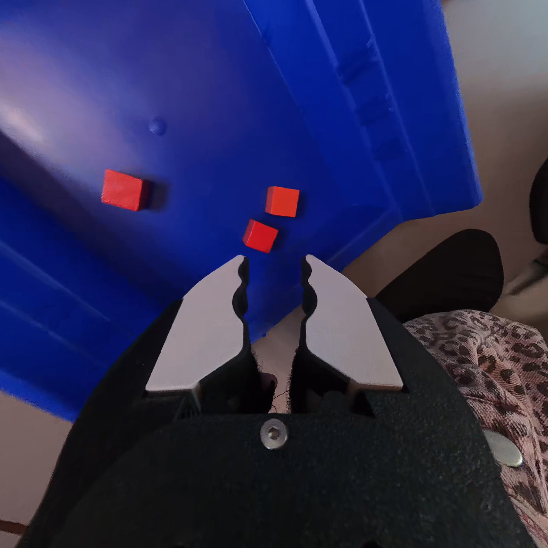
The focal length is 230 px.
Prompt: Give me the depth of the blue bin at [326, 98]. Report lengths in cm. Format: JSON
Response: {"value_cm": 14.7}

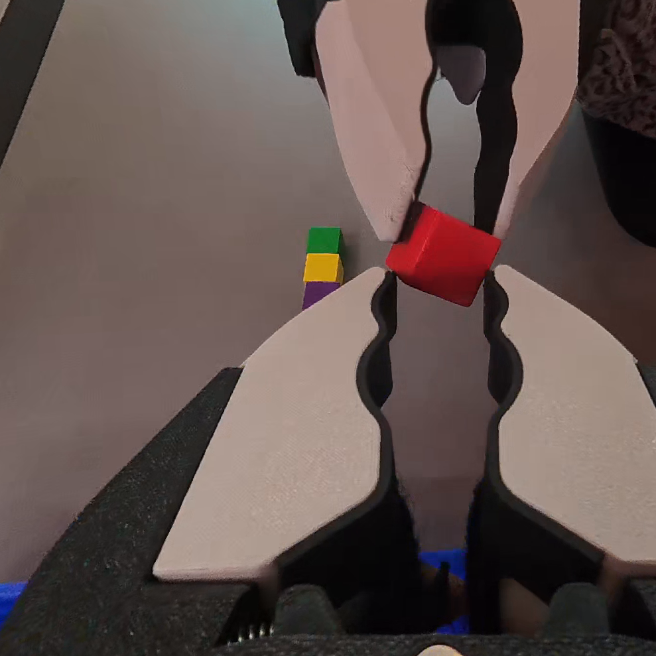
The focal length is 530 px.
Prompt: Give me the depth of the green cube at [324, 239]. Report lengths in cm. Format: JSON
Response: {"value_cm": 34.4}

